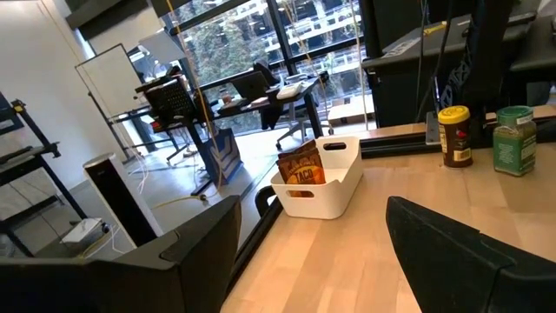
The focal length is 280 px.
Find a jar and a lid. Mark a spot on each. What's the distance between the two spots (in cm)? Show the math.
Jar: pixel (514, 143), depth ≈ 43.7 cm
Lid: pixel (454, 114), depth ≈ 49.5 cm
Difference across the image ≈ 8.0 cm
Depth difference = 49.5 - 43.7 = 5.8 cm
Straight-line distance = √(difference across the image² + depth difference²) = √(8.0² + 5.8²) = 9.9 cm
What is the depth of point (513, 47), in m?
0.76
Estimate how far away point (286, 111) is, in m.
3.12
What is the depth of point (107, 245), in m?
2.56
